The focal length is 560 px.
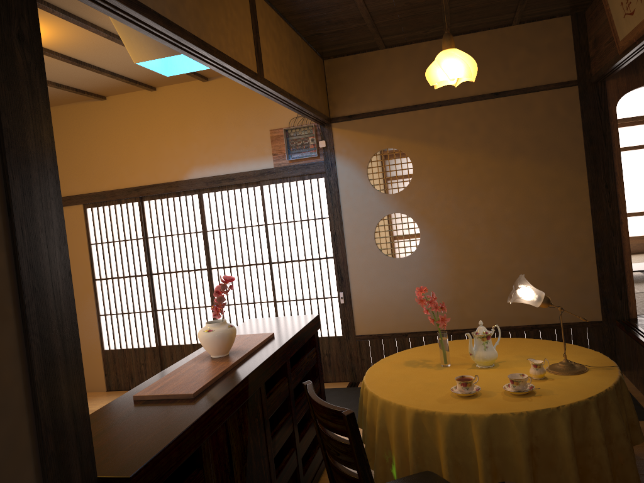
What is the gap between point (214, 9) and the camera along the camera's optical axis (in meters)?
2.78

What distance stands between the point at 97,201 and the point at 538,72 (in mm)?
4447

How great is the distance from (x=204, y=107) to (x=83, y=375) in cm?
427

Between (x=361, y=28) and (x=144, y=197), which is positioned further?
(x=144, y=197)

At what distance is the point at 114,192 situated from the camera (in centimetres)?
577

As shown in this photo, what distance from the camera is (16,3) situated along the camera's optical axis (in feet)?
4.77

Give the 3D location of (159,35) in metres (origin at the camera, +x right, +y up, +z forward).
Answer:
(-0.68, 0.80, 2.34)

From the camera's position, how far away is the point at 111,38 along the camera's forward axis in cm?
395

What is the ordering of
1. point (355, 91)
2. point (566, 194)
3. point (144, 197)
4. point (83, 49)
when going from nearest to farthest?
point (83, 49)
point (566, 194)
point (355, 91)
point (144, 197)

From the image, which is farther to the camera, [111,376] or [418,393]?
[111,376]

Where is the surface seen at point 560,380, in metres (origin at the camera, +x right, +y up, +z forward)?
(1.15, -0.75, 2.69)

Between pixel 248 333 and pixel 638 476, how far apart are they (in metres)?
2.07

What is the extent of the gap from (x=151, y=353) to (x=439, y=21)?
4.23 m

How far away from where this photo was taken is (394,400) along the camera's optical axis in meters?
2.69

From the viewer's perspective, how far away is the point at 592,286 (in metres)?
4.75

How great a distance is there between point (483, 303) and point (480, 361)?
2.04 m

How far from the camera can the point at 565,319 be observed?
189 inches

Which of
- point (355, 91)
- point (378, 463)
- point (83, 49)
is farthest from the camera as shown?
point (355, 91)

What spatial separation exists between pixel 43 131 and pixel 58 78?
12.8ft

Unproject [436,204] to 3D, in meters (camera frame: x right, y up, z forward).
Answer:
(1.03, 0.19, 5.02)

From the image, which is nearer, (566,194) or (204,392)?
(204,392)

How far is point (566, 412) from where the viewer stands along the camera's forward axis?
2381mm

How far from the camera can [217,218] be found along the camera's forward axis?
18.3ft
